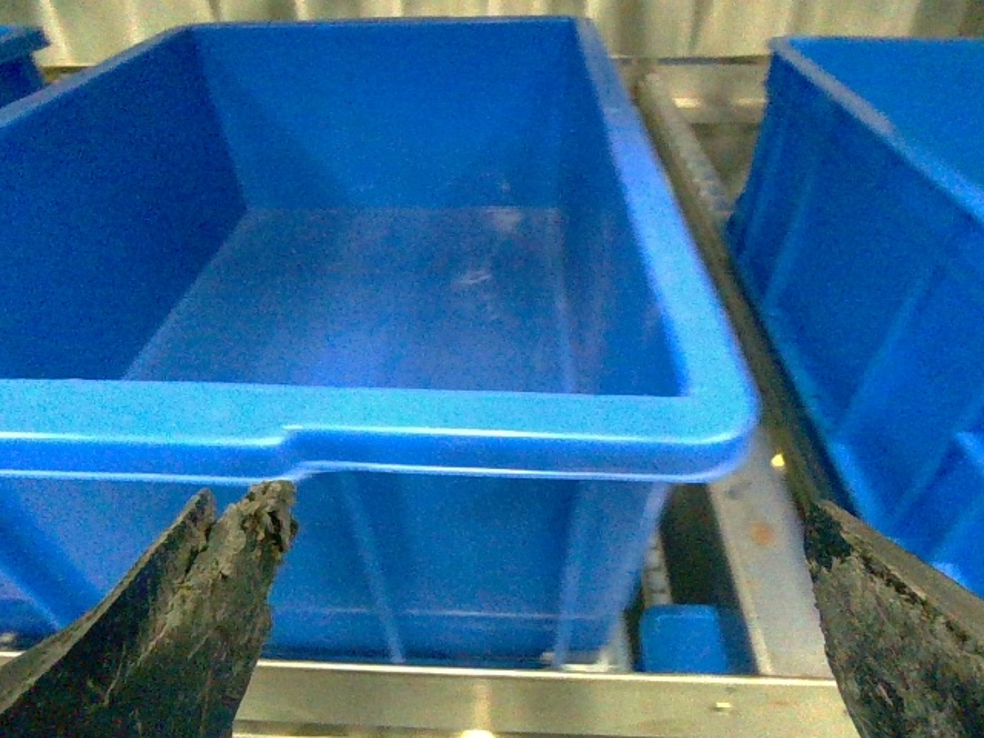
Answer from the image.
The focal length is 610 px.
> my fingertips and the open blue crate near column 463, row 432: how far apart?
a. 8 centimeters
b. 3 centimeters
c. 5 centimeters
d. 2 centimeters
c.
